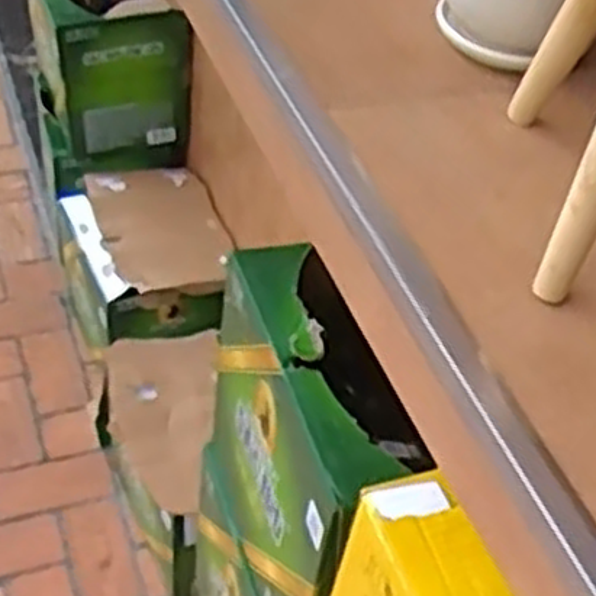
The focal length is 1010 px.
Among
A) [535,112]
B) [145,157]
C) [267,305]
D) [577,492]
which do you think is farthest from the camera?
[145,157]

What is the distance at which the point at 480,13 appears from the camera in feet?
2.158

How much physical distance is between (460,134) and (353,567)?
28.8 centimetres

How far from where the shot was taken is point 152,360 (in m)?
1.498

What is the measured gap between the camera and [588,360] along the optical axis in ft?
1.643

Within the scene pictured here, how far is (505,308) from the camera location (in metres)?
0.526

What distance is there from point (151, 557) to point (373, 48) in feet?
3.520

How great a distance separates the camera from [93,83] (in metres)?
1.587

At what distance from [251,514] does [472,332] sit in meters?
0.489

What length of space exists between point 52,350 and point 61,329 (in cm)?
4.5

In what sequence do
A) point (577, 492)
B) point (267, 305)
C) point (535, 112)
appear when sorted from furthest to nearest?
point (267, 305)
point (535, 112)
point (577, 492)

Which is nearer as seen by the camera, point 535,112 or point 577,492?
point 577,492

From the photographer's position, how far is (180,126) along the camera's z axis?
5.633 ft

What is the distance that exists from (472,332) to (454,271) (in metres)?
0.040

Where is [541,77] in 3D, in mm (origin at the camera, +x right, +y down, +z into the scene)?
(145, -131, 602)

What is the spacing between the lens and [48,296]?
186.7 centimetres

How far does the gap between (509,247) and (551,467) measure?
0.143 metres

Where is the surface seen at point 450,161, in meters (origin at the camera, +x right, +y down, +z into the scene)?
(0.091, -0.081, 0.606)

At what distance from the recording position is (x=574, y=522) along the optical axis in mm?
441

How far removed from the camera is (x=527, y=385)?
0.494 meters

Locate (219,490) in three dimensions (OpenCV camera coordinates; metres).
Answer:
(-0.082, 0.203, 1.053)

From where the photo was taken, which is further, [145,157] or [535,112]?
[145,157]
